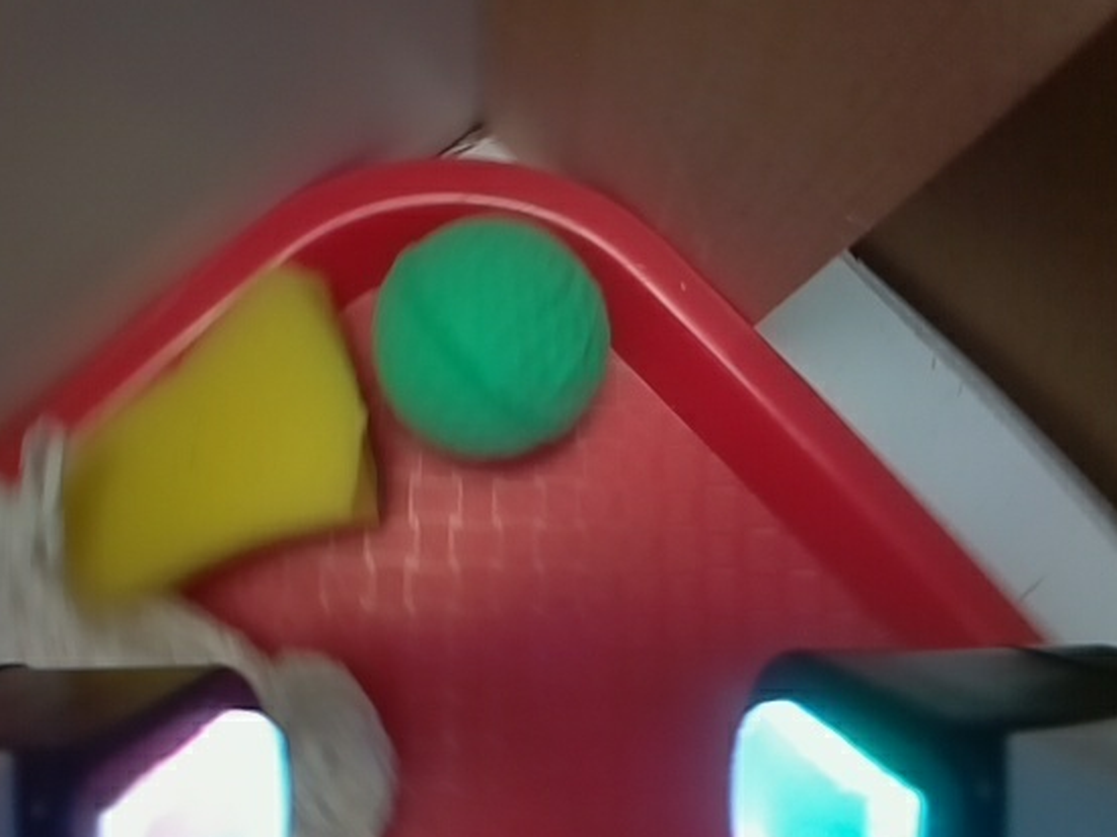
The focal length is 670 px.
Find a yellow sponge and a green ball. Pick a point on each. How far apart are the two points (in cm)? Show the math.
Yellow sponge: pixel (240, 452), depth ≈ 11.8 cm
Green ball: pixel (491, 335), depth ≈ 11.1 cm
Offset across the image ≈ 4.8 cm
Depth offset = 11.8 - 11.1 = 0.7 cm
Distance = √(offset across the image² + depth offset²) = √(4.8² + 0.7²) = 4.9 cm
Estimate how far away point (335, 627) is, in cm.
12.9
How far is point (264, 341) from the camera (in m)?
0.121
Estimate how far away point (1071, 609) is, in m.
0.138
